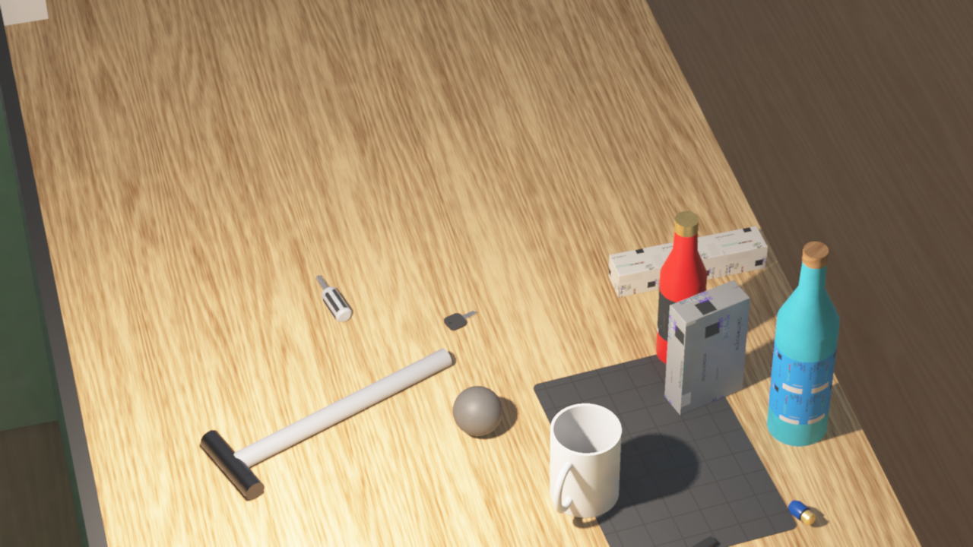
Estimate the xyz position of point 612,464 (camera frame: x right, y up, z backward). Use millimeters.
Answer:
(152, -230, -3074)

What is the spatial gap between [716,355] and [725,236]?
10.82 inches

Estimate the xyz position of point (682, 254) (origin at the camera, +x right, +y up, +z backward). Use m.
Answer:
(0.245, 0.024, -3.190)

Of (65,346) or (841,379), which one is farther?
(841,379)

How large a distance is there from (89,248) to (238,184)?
0.767ft

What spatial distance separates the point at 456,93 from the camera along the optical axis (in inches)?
146.39

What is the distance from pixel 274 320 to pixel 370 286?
141 millimetres

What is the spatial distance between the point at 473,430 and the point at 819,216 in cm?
176.1

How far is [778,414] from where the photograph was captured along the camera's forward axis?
10.442ft

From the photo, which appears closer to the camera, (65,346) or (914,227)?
(65,346)

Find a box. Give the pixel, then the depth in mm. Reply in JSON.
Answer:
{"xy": [706, 346], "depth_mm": 3181}

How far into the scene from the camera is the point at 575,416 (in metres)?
3.113

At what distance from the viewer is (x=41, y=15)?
12.630ft

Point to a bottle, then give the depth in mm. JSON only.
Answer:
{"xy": [804, 356], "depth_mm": 3095}

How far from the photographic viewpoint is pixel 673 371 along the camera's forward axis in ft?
10.543

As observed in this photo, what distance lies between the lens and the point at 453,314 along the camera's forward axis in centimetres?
337.7

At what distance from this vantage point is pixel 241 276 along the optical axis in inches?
135.36

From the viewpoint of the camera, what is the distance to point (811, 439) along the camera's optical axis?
10.494 ft

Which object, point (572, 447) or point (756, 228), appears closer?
point (572, 447)
